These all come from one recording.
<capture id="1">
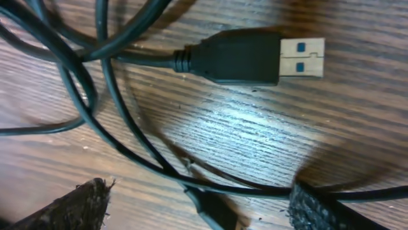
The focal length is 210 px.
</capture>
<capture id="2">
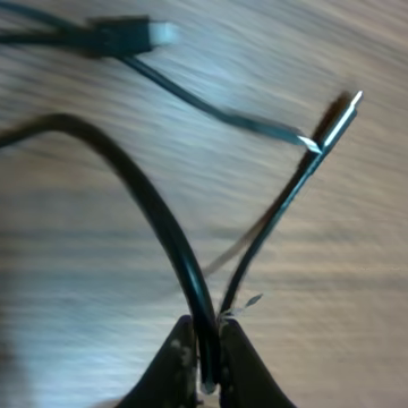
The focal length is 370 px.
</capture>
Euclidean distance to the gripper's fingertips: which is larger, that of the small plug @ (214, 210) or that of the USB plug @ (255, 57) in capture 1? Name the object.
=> the USB plug
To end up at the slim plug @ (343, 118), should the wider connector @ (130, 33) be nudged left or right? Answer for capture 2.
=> right
